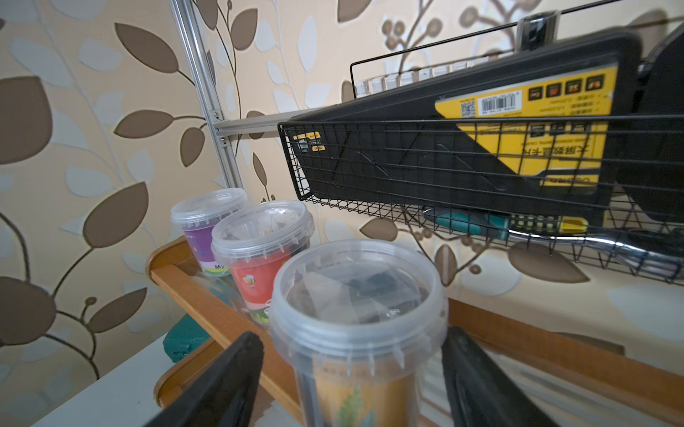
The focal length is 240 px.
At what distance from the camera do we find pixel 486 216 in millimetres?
176

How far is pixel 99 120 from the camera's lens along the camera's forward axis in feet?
1.570

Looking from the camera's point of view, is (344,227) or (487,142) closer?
(487,142)

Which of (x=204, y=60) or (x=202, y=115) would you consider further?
(x=202, y=115)

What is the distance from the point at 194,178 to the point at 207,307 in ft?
1.782

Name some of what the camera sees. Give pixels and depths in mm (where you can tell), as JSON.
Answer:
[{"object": "seed container", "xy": [356, 306]}, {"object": "orange-brown wooden shelf", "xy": [207, 302], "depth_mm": 199}]

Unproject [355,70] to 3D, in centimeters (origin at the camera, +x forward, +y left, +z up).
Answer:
(35.8, -1.3, 19.3)

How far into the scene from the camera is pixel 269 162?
0.580 metres

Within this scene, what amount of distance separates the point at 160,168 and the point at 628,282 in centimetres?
83.6

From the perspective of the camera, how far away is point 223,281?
0.226m

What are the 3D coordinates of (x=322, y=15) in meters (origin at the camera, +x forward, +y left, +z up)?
(0.367, 0.038, 0.277)

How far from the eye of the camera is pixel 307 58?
1.340ft

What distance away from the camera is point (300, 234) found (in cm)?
16.0

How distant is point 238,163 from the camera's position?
0.665 meters

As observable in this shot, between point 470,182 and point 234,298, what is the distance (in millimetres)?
205

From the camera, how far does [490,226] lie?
17.5 cm

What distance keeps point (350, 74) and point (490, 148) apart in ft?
0.810

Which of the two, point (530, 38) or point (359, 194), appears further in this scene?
point (359, 194)
